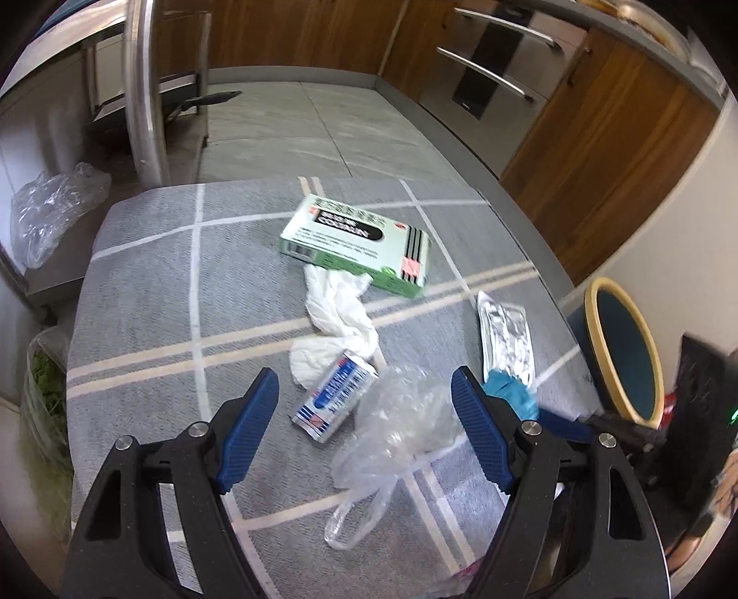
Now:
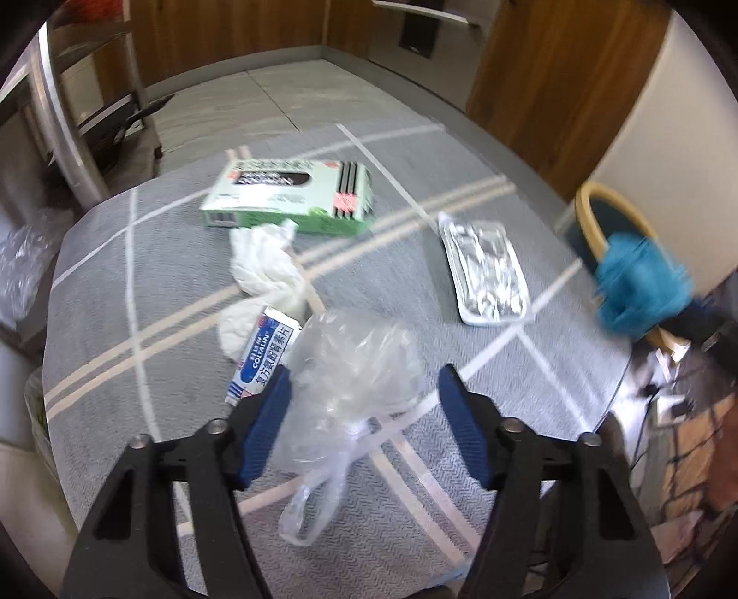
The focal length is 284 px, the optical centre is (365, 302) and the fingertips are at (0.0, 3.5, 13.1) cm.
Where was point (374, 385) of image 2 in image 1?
[432, 428]
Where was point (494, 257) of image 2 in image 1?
[515, 337]
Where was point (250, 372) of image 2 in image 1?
[323, 400]
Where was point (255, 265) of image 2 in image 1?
[332, 307]
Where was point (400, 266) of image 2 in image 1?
[444, 332]
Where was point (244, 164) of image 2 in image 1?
[323, 202]
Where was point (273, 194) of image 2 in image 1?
[350, 242]
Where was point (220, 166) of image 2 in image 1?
[294, 193]
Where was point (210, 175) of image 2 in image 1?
[283, 199]
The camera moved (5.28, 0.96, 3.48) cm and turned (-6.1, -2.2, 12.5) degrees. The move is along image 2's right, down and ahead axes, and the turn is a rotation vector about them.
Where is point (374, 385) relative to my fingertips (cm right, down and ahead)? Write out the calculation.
Match in image 1: (432, 428)
Lens distortion: too large to triangulate
Depth: about 12.1 cm
Right of the camera: about 0.4 cm
Down from the camera: about 3.7 cm
Offset = (right, down, depth) - fingertips = (0.4, 3.7, 12.1) - (0.0, 3.5, 13.1) = (0.4, 0.2, -1.0) cm
Between the fingers? yes
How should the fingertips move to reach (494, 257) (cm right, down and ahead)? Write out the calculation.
Match in image 1: (515, 337)
Lens distortion: too large to triangulate
Depth: about 20.5 cm
Right of the camera: about 10.1 cm
Down from the camera: about -3.5 cm
Offset = (right, down, depth) - fingertips = (10.1, -3.5, 20.5) - (0.0, 3.5, 13.1) = (10.1, -7.0, 7.4) cm
Between the fingers? no
